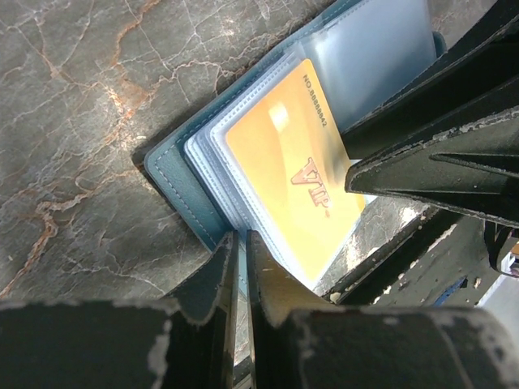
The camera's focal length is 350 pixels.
Operator: If you want to line up with the orange VIP card @ (x=285, y=143), is it a left or a right move?
Robot: Right
Operator: In this wrist-cam shot, is the card holder @ (x=368, y=36) on the left or the right side of the fingers?
Robot: Right
Operator: Along the approach direction, how far must the gripper still advance to reach the orange VIP card @ (x=285, y=143)? Report lengths in centimeters.
Robot: Approximately 2.5 cm
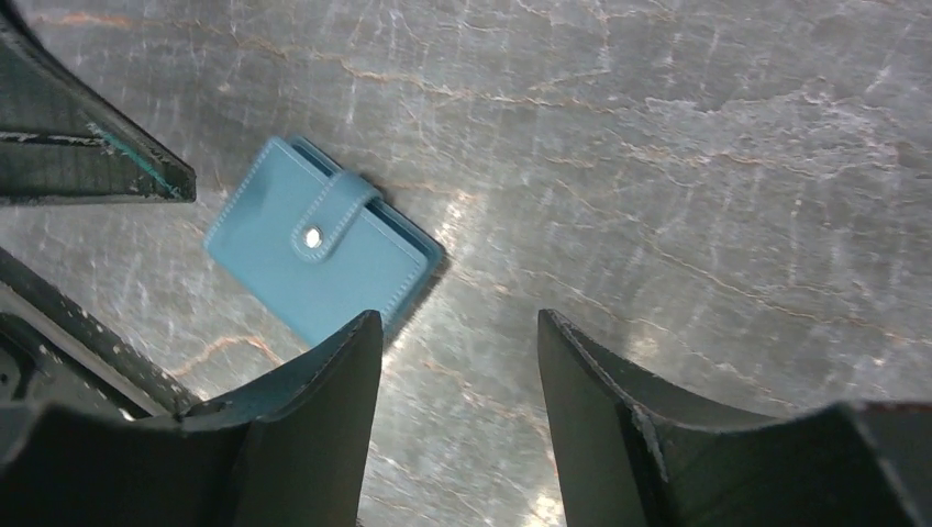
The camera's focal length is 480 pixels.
Operator: If you want to line up with the card holder @ (x=319, y=247), is it a left or a right move?
Robot: Left
Operator: Along the approach direction, how far must the gripper still advance to reach the card holder @ (x=319, y=247)? Report lengths in centimeters.
Robot: Approximately 6.5 cm
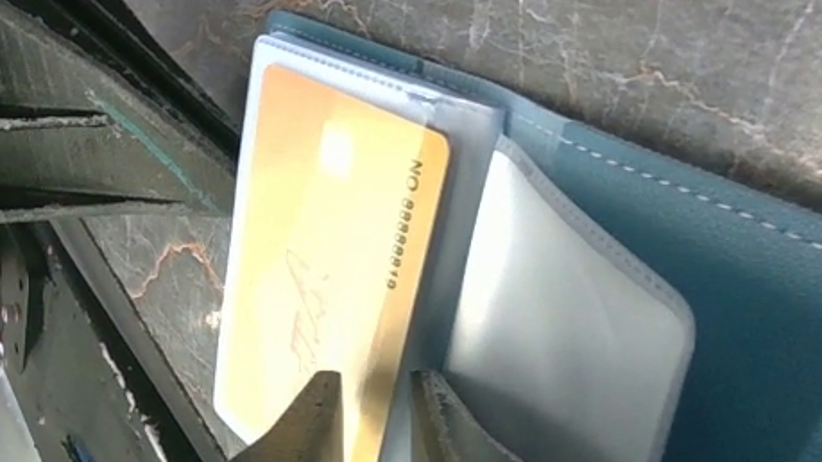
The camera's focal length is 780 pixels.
Operator: Along the approach direction, how far must the gripper still advance to reach the orange credit card @ (x=341, y=176)? Report lengths in centimeters.
Robot: Approximately 3.1 cm
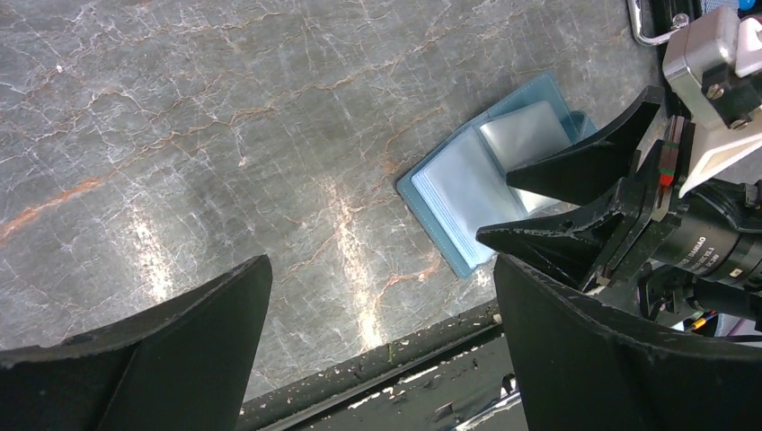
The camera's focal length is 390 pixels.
Operator: Along the approach direction, how far must the gripper still advance to reach the blue cover @ (x=538, y=90)? Report lengths in centimeters.
Robot: Approximately 19.4 cm
